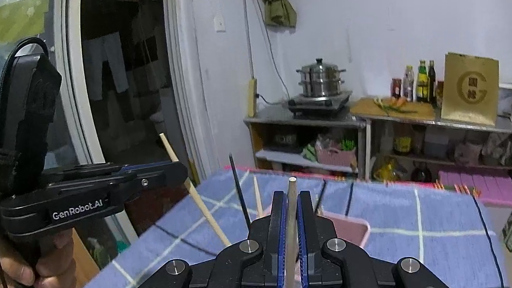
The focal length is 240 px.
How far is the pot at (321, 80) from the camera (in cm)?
142.2
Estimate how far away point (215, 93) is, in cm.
124.5
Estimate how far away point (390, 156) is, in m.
1.442
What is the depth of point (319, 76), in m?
1.325
